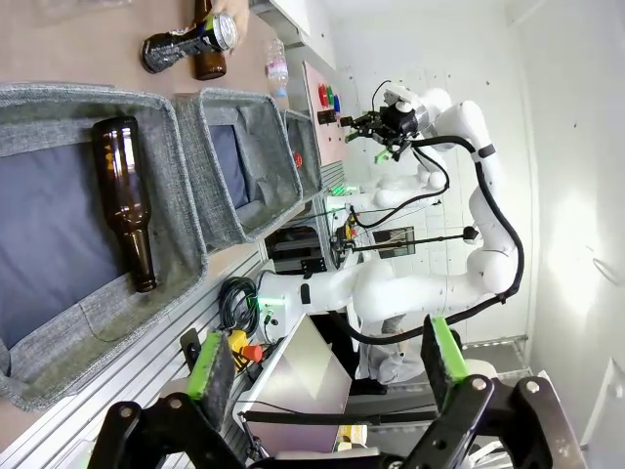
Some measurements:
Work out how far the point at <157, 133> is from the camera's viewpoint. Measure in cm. 36.7 centimeters
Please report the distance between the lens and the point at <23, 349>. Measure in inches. 8.7 inches
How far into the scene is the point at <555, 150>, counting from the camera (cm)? 240.7 centimeters
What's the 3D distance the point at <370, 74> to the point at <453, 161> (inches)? 45.1 inches
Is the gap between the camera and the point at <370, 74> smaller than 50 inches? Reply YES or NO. NO
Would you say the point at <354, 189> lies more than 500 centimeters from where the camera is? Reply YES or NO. NO
